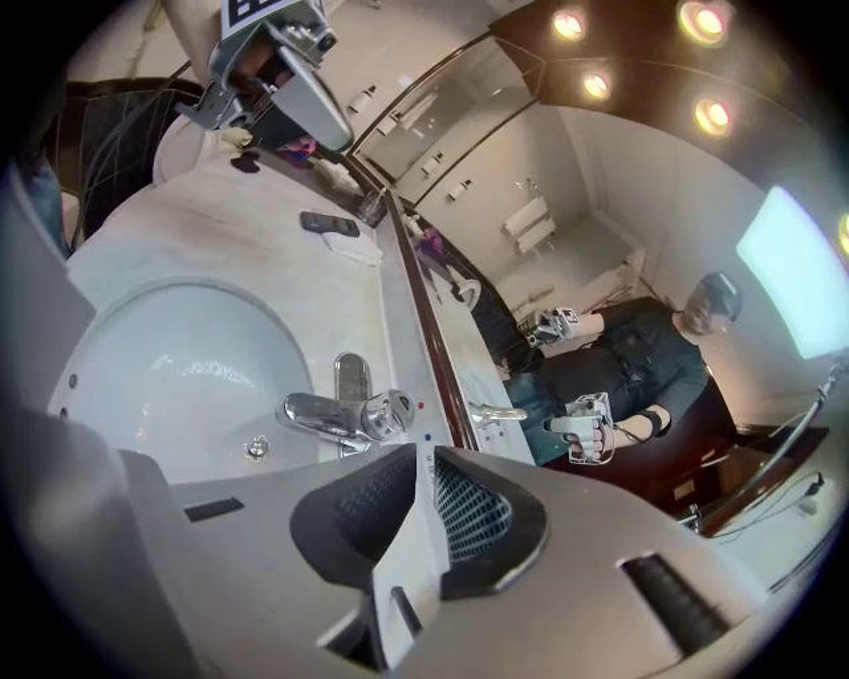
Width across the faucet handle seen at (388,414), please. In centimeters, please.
Roughly 6.2 cm.
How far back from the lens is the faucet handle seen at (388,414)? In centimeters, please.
The faucet handle seen at (388,414) sits about 21.1 cm away.
